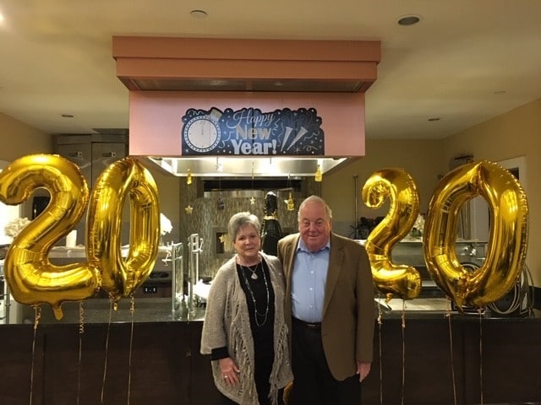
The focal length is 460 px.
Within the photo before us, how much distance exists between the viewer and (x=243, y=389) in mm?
1825

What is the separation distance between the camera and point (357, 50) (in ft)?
7.89

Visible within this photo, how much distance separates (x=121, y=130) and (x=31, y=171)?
3.09m

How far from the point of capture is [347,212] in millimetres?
5320

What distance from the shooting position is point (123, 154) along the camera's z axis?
493 cm

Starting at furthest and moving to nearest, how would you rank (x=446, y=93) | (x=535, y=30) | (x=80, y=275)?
1. (x=446, y=93)
2. (x=535, y=30)
3. (x=80, y=275)

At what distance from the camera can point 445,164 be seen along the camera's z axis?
5.28 m

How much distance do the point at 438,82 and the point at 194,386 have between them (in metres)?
2.47

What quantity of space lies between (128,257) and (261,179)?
2.65 m

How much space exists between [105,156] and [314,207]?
3576mm

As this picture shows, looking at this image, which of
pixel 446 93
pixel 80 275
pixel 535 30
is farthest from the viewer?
pixel 446 93

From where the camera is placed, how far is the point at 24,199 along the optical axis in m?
1.87

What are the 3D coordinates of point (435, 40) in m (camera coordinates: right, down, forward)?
(0.86, -0.84, 2.37)

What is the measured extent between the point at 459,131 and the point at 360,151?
108 inches

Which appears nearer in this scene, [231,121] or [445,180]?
[445,180]

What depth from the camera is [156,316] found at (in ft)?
8.36

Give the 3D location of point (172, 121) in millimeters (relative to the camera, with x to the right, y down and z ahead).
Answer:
(-552, -457, 2555)

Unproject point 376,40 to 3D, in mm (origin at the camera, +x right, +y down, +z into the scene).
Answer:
(555, -851, 2385)

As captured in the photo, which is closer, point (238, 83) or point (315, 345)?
point (315, 345)

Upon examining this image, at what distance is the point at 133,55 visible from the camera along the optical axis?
91.7 inches

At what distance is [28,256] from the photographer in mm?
1842

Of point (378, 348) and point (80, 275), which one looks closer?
point (80, 275)

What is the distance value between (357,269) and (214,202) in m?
3.08
